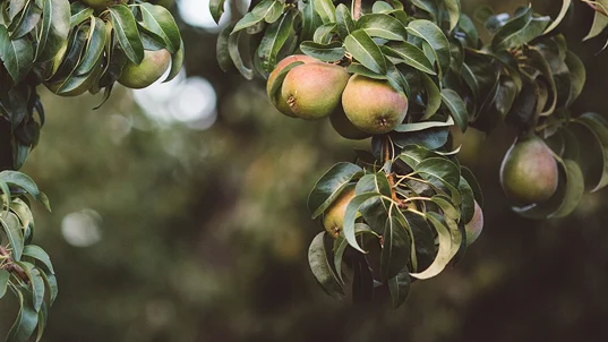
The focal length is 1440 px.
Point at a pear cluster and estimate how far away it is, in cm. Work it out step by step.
Position in the image: (335, 96)
Opposite edges: (268, 77), (404, 117)
Apparent span = sqrt((404 - 268)**2 + (117 - 77)**2) = 142 px
True span ~ 14.9 cm
Distance from the camera = focal length * true span / apparent span = 1440 * 14.9 / 142 = 151.1 cm
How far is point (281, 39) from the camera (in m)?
1.597
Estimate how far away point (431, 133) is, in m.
1.528
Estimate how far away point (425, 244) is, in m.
1.470
